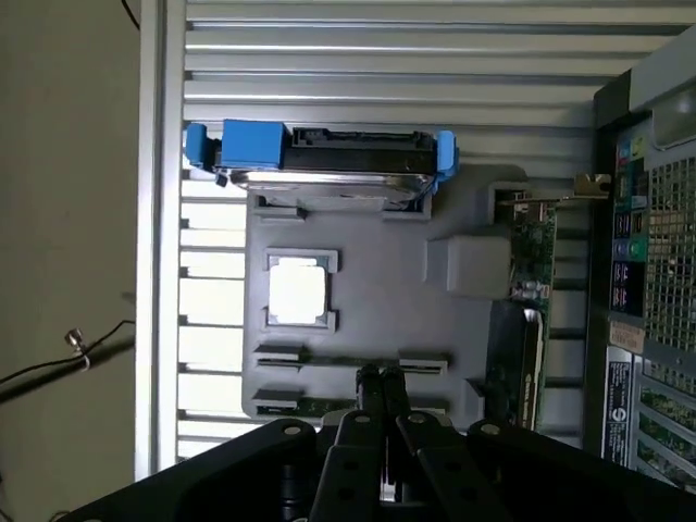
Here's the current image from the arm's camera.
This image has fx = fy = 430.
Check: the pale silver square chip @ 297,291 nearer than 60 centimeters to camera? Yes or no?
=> yes
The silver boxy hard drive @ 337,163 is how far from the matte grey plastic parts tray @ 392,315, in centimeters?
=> 17.4
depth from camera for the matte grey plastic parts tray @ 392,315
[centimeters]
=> 33.3
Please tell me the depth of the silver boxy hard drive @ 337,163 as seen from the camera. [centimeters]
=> 18.6
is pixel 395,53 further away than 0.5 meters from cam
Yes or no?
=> no
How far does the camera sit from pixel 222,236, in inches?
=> 13.7
